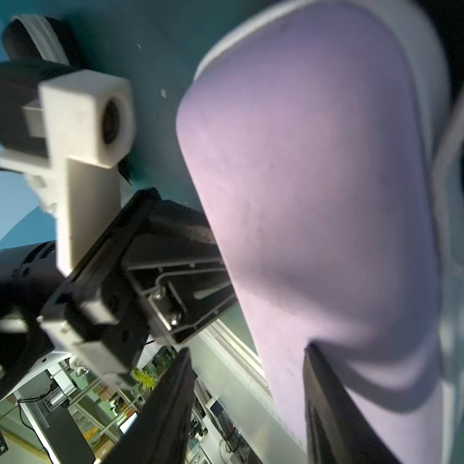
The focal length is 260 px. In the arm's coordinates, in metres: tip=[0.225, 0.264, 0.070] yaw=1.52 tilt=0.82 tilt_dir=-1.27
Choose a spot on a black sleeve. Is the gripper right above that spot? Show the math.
Black sleeve: at (32, 36)
Going straight down, the gripper lands at: (274, 333)
Gap right in the picture ≈ -0.283 m
Gap up in the picture ≈ 0.065 m
Picture right, in the arm's axes = (cos(yaw), sin(yaw)) = (cos(1.52), sin(1.52)) = (0.051, 0.999)
Picture up, in the arm's axes = (-sin(yaw), cos(yaw)) = (-0.999, 0.051)
Move = gap right × picture right + gap up × picture up = -0.283 × (0.051, 0.999) + 0.065 × (-0.999, 0.051) = (-0.079, -0.279) m
New position = tip + move = (0.225, 0.264) + (-0.079, -0.279) = (0.146, -0.015) m
Distance to move = √((-0.079)² + (-0.279)²) = 0.290 m
Lined up (within 0.02 m)? 0.290 ≥ 0.02, so no
